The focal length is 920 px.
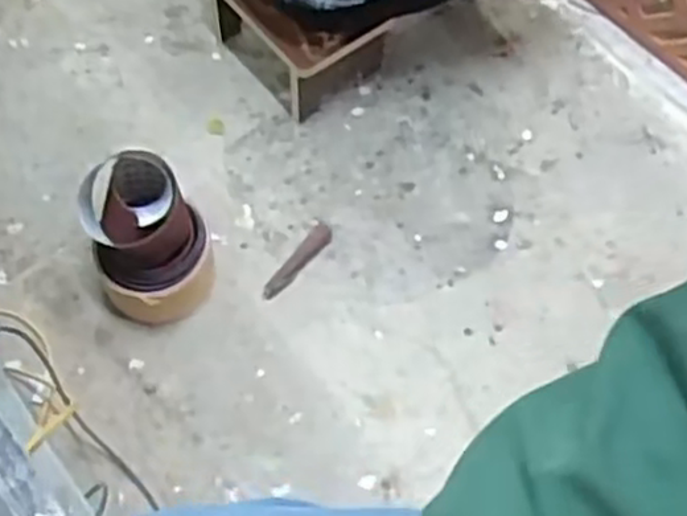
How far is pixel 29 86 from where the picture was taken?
1.63m

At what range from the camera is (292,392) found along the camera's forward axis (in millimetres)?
1378

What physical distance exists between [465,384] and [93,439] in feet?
1.83

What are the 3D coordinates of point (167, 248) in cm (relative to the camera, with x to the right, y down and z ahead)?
(-25.5, -1.4, 131.4)

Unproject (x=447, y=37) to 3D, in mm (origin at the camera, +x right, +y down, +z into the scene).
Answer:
(185, -393, 1648)

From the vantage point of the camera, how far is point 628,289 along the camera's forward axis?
1.49 meters

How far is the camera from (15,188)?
1.52 m

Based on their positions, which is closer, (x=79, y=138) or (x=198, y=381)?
(x=198, y=381)

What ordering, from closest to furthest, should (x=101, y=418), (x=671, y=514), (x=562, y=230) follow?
(x=671, y=514) < (x=101, y=418) < (x=562, y=230)

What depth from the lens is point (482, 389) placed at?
4.552 ft

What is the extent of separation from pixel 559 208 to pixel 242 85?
0.59 metres

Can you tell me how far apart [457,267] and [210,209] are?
408 millimetres

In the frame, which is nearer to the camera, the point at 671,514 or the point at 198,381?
the point at 671,514

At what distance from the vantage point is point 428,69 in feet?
5.39

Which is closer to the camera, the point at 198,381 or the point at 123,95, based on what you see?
the point at 198,381

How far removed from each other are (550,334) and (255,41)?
29.18 inches

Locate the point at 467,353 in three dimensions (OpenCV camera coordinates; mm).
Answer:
(189, 147, 1413)

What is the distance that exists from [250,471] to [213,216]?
1.342 feet

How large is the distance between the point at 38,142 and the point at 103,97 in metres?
0.14

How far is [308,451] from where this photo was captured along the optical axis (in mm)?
1337

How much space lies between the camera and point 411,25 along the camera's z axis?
5.290 feet

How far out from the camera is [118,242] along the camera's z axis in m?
1.28

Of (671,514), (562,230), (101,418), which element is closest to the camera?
(671,514)
